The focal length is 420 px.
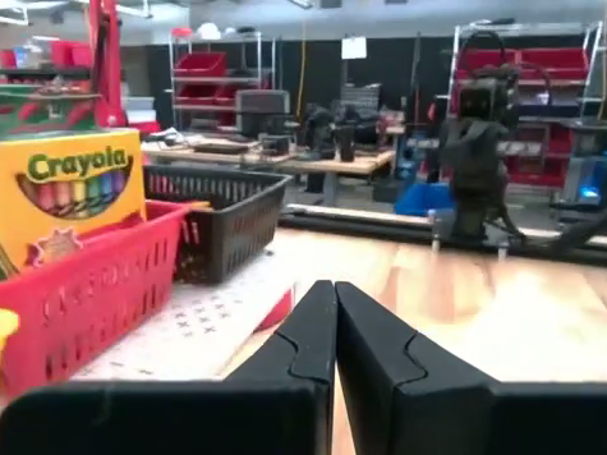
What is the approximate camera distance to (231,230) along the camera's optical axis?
0.244 meters

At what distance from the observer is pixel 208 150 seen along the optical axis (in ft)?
7.742

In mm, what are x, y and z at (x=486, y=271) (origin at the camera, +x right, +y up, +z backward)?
(279, -68, -635)

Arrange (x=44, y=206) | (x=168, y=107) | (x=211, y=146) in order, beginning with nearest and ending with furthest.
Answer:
(x=44, y=206) < (x=211, y=146) < (x=168, y=107)

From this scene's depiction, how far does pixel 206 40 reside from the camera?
14.950 ft

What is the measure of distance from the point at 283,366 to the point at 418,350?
0.88 inches

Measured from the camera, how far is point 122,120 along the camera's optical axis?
0.480 m

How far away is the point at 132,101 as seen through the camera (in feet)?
8.486

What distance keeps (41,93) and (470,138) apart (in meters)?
0.477

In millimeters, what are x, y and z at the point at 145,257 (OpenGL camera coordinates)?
(-76, -14, -196)

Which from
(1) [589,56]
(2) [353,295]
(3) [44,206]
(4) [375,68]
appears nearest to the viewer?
(2) [353,295]

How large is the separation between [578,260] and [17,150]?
765mm

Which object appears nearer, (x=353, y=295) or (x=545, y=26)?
(x=353, y=295)

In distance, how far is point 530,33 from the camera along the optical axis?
3.810 m

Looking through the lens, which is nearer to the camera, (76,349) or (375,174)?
(76,349)

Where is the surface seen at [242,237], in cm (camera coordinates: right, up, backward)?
(-3.9, -0.6, -26.1)

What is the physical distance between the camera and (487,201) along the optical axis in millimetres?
709

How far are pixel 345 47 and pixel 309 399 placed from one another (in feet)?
14.973

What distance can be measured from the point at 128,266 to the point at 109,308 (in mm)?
20

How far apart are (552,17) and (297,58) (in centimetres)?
239.2

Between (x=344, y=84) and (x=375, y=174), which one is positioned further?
(x=344, y=84)

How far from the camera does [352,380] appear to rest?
0.271 feet

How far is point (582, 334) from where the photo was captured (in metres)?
0.469
